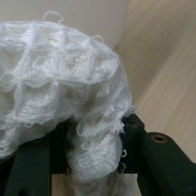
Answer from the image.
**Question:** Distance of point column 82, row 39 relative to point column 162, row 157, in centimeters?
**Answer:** about 5.5 centimeters

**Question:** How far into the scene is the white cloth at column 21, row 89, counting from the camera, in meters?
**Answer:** about 0.060 meters

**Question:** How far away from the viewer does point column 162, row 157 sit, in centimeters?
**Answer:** about 6.5 centimeters

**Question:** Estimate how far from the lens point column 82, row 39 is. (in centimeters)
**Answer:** about 7.5 centimeters

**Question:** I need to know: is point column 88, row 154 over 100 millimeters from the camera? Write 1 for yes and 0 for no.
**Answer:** 0

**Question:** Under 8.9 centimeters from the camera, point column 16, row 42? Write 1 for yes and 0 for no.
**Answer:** 1

